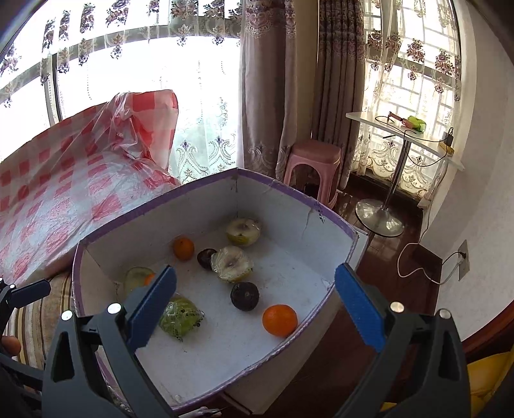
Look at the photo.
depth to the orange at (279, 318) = 21.7 cm
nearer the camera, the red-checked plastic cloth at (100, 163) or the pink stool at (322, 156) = the red-checked plastic cloth
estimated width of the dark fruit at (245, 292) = 4.0 cm
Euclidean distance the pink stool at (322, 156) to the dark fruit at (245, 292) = 94.8 cm
